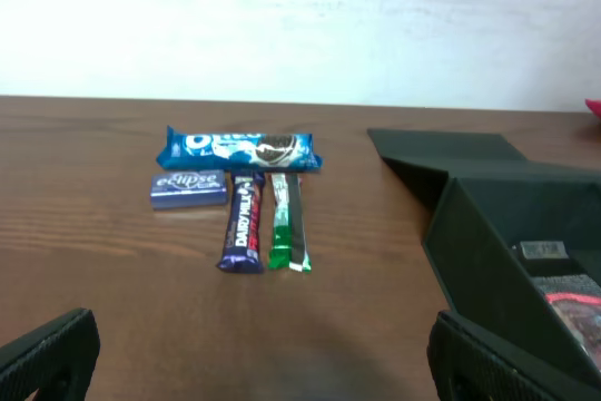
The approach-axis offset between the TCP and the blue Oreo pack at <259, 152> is 0.322 metres.
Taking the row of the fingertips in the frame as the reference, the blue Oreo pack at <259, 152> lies above it.
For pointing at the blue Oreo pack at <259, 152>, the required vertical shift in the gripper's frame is down.
